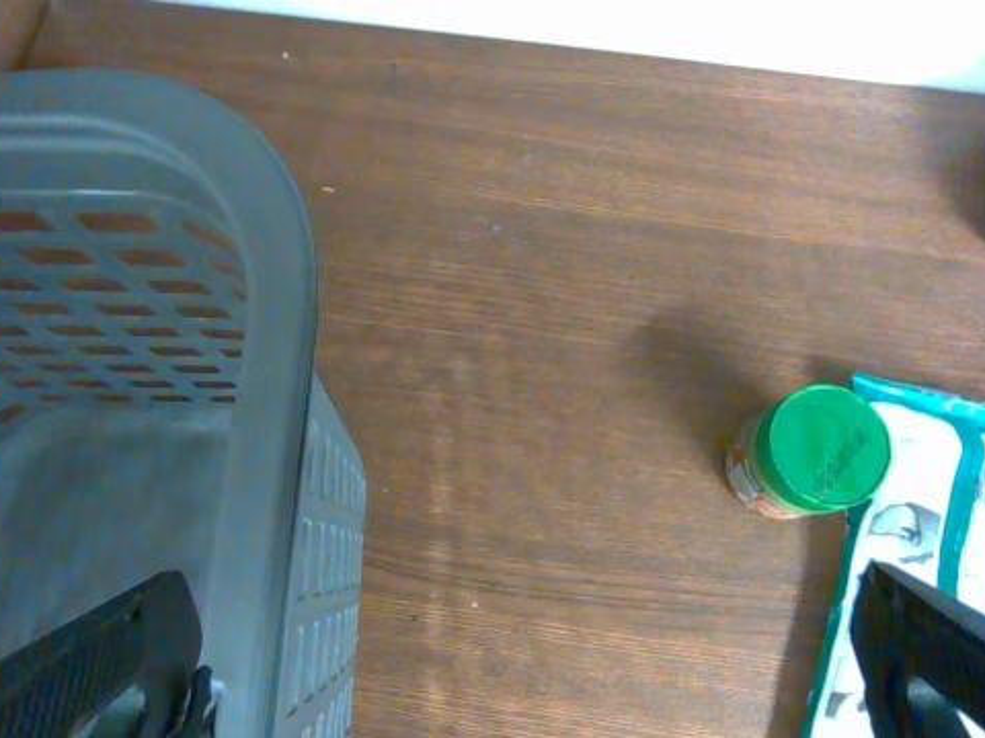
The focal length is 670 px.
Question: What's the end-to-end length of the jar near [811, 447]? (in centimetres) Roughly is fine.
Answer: 9cm.

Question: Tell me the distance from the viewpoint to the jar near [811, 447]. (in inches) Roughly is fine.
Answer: 14in.

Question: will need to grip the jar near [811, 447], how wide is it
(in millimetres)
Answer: 63mm.

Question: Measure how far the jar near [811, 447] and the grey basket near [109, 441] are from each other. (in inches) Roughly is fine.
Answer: 16in.

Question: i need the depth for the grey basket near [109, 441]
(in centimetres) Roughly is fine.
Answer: 41cm.

